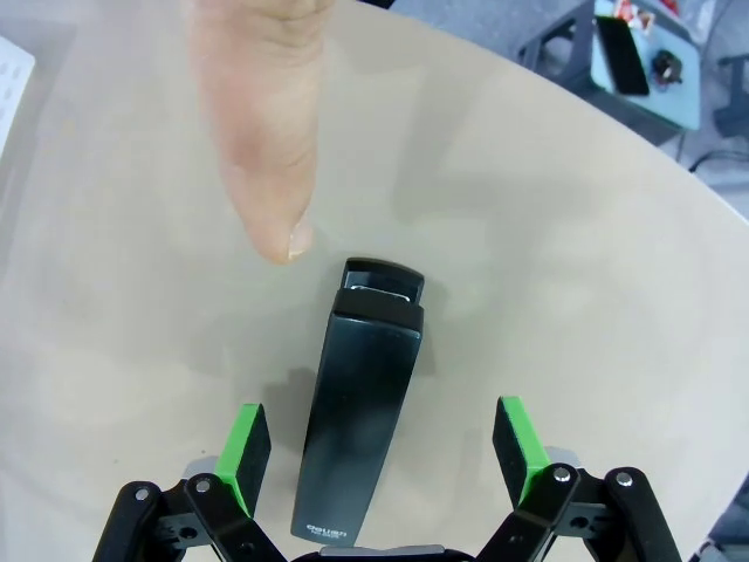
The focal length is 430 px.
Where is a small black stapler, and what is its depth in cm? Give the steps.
Location: (363, 398)
Opposite edges: (315, 392), (399, 415)
Apparent size = sqrt((399 - 315)^2 + (415 - 392)^2) = 87 px
Physical size: about 2.7 cm
Depth = focal length * physical size / apparent size = 430 * 2.7 / 87 = 13.3 cm
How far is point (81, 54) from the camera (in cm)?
15.8
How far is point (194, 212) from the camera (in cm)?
17.0
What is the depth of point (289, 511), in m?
0.192
